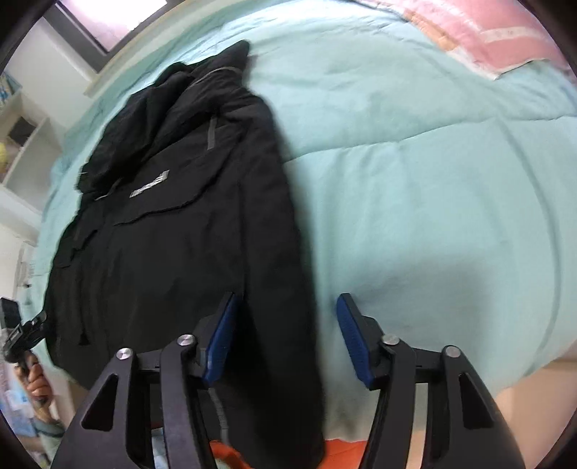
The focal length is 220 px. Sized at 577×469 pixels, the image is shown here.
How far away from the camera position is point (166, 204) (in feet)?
0.559

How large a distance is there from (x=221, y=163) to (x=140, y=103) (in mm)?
198

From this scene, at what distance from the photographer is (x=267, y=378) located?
0.337 ft

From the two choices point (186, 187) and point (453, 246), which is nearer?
point (453, 246)

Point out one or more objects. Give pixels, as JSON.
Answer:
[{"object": "pink pillow", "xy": [498, 32]}]

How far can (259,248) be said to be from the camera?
134mm

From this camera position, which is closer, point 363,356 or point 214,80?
point 363,356

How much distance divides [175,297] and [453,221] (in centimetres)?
19.2

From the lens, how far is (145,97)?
209 millimetres

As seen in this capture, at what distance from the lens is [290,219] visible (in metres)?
0.135

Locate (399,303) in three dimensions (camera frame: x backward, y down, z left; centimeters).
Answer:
(-10.4, 3.4, -5.9)

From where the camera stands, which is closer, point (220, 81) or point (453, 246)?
point (453, 246)

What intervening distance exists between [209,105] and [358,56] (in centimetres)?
22.6

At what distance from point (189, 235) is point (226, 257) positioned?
0.041 meters

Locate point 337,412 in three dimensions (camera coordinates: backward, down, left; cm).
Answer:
(-9.2, 9.4, -2.7)

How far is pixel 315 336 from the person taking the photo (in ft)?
0.370

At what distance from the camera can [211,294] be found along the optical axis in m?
0.134

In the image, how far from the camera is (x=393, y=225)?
0.392 feet
